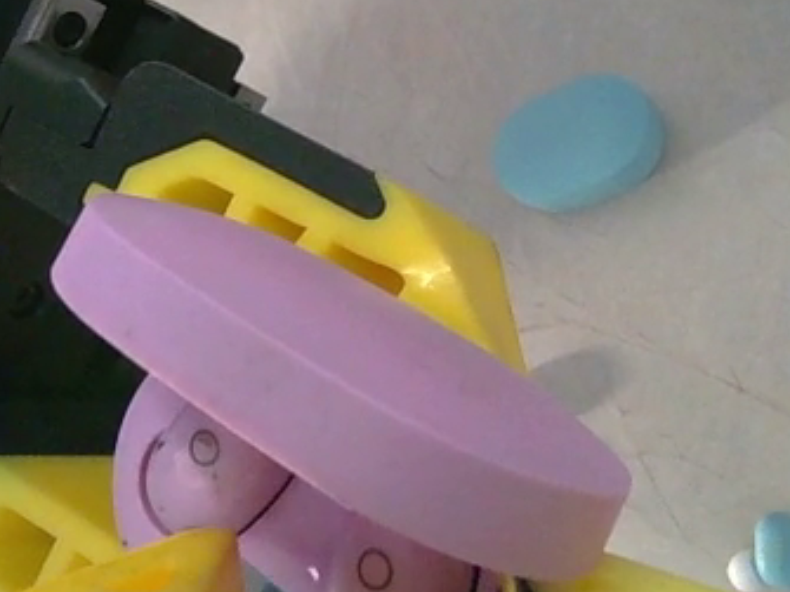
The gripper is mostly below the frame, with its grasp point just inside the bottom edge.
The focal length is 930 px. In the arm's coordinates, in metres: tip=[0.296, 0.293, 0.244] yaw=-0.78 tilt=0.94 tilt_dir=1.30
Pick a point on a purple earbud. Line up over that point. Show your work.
Purple earbud: pixel (208, 479)
Going straight down, the gripper lands at: (375, 578)
Offset right in the picture: about -0.020 m
Offset up in the picture: about 0.011 m
Picture right, in the arm's axes = (cos(yaw), sin(yaw)) = (cos(-0.78), sin(-0.78)) = (0.711, -0.703)
Picture up, in the arm's axes = (-sin(yaw), cos(yaw)) = (0.703, 0.711)
Move = offset right * picture right + offset up * picture up = -0.020 * (0.711, -0.703) + 0.011 * (0.703, 0.711) = (-0.006, 0.022) m
Target = tip + move = (0.296, 0.293) + (-0.006, 0.022) = (0.290, 0.315) m
Length of the move = sqrt((-0.006)^2 + 0.022^2) = 0.023 m
Lined up before the move (within 0.02 m)? 0.023 >= 0.02, so no
